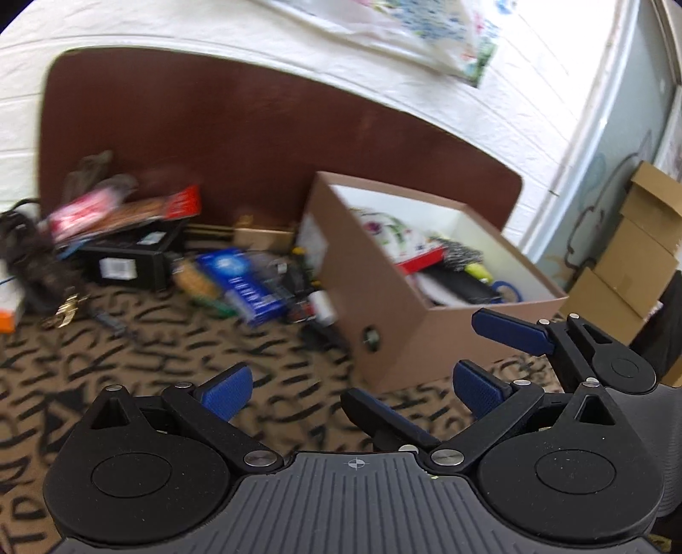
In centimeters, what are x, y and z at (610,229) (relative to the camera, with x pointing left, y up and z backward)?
(-112.6, 27.2, -105.2)

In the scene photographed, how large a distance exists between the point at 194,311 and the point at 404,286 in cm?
20.6

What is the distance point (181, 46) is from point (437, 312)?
1.342 feet

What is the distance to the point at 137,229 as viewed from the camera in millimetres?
285

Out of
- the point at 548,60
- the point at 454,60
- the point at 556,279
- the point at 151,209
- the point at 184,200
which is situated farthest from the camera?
the point at 556,279

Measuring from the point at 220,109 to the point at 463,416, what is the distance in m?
0.447

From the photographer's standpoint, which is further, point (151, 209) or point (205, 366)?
point (151, 209)

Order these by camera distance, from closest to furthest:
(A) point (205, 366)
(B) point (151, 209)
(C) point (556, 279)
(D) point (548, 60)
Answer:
1. (A) point (205, 366)
2. (B) point (151, 209)
3. (D) point (548, 60)
4. (C) point (556, 279)

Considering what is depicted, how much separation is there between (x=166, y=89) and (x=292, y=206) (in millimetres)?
243

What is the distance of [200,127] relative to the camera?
317 millimetres

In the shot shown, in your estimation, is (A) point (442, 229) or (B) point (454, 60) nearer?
(B) point (454, 60)

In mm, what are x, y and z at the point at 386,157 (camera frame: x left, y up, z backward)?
(-49, 199, -447)

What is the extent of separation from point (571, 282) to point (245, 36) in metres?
1.402

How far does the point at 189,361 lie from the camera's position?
0.246m

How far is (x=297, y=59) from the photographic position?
13.01 inches

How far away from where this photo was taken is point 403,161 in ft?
1.514

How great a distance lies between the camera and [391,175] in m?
0.470

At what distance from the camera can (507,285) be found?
46.5cm

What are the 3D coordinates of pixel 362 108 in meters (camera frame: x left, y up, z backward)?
(-0.011, 0.248, -0.384)

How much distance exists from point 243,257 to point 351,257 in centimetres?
13.4

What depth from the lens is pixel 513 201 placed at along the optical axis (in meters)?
0.620

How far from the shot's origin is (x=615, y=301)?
3.133 ft

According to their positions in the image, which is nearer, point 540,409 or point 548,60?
point 540,409
